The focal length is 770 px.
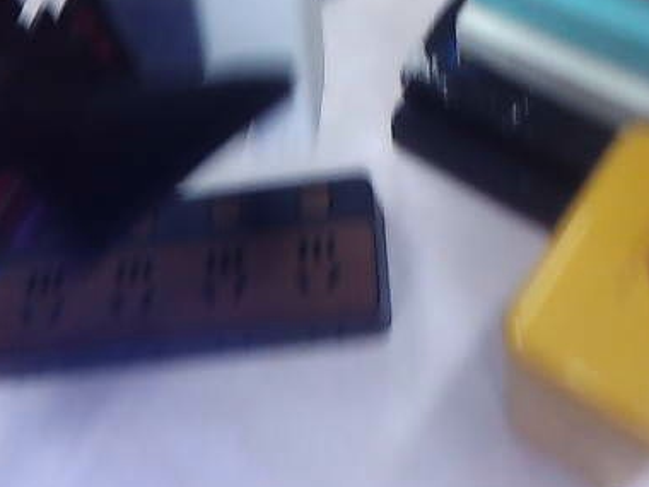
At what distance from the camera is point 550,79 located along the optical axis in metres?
0.319

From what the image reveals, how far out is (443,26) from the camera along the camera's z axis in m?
0.355

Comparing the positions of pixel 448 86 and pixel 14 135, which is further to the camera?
pixel 448 86

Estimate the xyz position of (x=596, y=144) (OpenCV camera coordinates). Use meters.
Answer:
(0.115, -0.042, 0.319)

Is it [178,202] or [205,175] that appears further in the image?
[205,175]

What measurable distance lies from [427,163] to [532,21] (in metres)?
0.092

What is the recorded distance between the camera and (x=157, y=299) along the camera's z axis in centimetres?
35.3

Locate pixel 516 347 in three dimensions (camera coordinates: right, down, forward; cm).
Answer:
(5.3, 2.9, 21.5)

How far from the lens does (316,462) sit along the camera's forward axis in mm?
343

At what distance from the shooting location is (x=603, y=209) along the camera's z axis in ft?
0.722

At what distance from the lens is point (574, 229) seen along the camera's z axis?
22.0 cm

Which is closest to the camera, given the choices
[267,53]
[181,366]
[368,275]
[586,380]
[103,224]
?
[586,380]

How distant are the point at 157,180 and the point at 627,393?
0.496 ft

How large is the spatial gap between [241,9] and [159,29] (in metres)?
0.073

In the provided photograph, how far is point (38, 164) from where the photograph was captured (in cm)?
23.1

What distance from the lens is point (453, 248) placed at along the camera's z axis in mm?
366

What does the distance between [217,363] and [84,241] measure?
13.6cm
